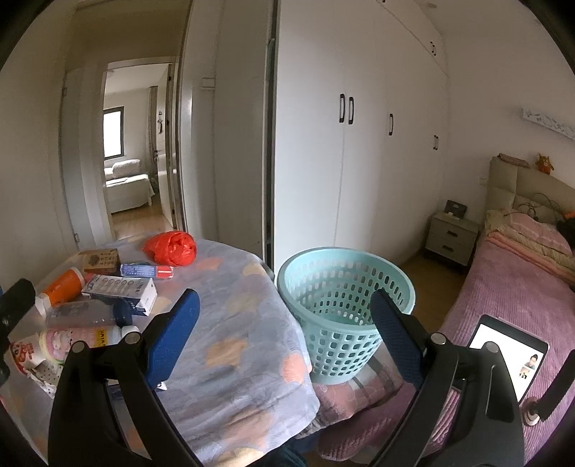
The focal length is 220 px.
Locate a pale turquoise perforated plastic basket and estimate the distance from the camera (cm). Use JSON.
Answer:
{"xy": [345, 309], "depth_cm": 54.0}

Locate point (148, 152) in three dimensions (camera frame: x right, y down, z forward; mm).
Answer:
(-3042, -1772, 3913)

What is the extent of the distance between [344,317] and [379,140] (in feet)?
2.842

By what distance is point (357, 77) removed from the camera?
0.745m

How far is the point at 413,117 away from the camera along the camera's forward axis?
3.650 ft

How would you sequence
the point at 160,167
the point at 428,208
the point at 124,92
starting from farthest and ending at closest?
the point at 124,92
the point at 160,167
the point at 428,208

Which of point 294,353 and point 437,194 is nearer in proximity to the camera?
point 294,353

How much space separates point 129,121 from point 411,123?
5.070m

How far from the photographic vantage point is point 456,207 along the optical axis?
1711mm

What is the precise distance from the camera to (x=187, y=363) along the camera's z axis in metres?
0.211

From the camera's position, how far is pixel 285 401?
0.608ft

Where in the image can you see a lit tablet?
(510, 356)

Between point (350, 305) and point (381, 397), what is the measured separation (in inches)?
10.33

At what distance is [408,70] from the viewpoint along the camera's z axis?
36.97 inches

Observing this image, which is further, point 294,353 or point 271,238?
point 271,238

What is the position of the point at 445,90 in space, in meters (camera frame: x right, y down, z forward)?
(1.510, -1.366, 1.366)

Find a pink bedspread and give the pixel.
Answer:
(503,287)

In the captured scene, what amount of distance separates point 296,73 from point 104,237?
91.16 inches

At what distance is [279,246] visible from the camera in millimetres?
797

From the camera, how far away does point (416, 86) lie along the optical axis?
1.042 metres
